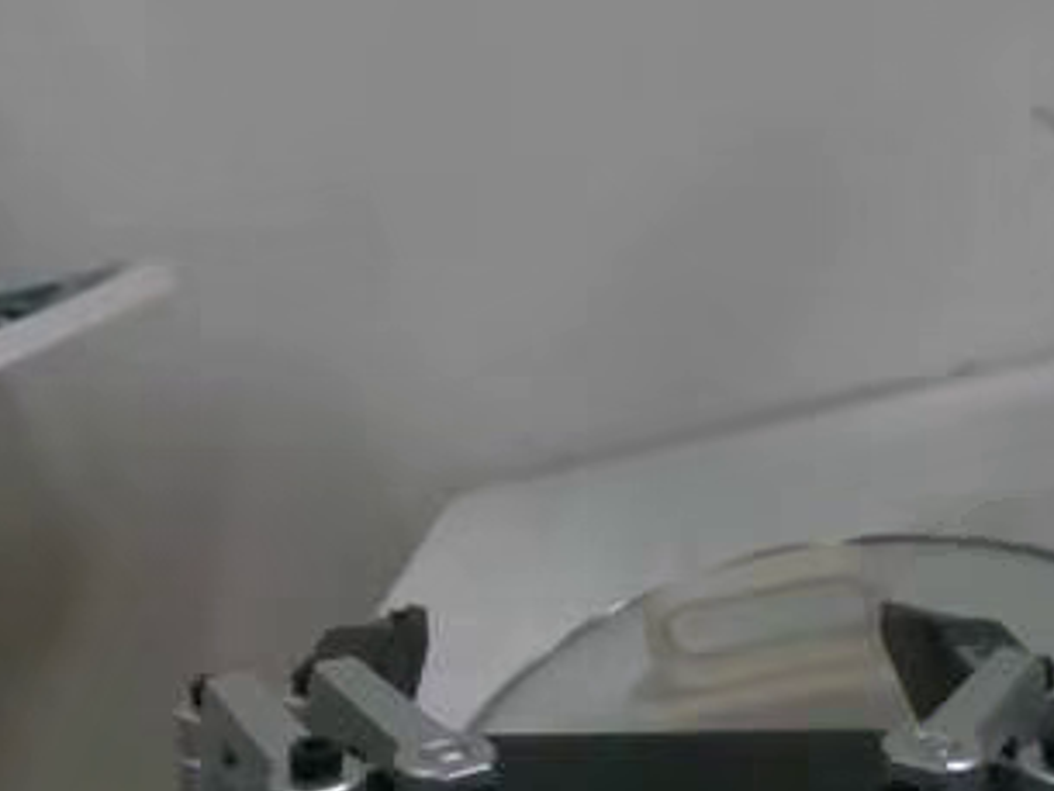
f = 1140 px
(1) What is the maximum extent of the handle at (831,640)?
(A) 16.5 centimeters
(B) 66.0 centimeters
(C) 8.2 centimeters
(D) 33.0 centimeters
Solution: (C)
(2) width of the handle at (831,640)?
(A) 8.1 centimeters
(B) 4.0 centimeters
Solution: (B)
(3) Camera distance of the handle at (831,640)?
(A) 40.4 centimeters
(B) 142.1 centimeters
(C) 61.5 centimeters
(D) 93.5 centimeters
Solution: (A)
